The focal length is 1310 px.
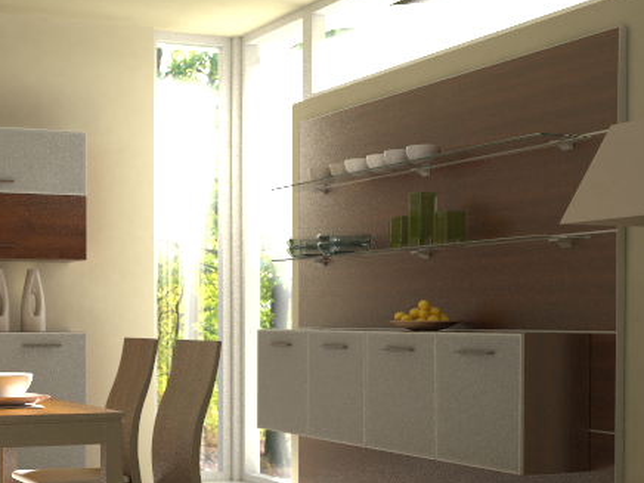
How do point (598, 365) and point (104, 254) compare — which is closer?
point (598, 365)

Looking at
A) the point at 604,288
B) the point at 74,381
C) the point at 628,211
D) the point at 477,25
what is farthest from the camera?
the point at 74,381

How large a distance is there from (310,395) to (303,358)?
0.21m

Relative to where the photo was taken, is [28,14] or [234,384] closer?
[28,14]

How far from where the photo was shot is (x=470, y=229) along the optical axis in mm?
6282

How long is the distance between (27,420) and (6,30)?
461cm

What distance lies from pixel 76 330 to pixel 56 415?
4.21 metres

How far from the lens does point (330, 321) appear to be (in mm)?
7459

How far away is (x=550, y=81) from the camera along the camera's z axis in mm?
5804

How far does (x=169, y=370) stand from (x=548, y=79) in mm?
3788

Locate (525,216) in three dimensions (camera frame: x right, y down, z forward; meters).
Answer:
(0.89, -0.10, 5.92)

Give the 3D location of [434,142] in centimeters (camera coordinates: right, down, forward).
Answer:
(55, -48, 658)

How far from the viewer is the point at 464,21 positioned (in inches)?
263

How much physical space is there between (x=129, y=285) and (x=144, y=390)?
11.1 ft

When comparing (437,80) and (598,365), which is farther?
(437,80)

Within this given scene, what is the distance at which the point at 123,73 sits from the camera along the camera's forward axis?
850cm

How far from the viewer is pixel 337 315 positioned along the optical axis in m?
7.38

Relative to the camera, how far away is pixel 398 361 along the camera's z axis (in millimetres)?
6149

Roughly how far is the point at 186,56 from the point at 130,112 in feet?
2.03

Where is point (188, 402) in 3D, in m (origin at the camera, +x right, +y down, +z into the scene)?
(-0.48, 0.58, 4.70)

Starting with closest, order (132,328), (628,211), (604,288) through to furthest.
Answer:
1. (628,211)
2. (604,288)
3. (132,328)

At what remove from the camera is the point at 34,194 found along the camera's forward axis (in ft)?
25.7

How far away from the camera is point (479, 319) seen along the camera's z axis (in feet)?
20.3
